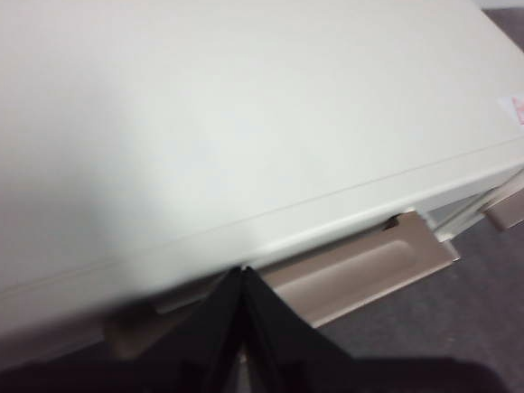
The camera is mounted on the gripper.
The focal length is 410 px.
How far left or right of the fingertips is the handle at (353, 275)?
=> Estimate: 41 mm right.
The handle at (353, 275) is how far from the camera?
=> About 154 mm from the camera.
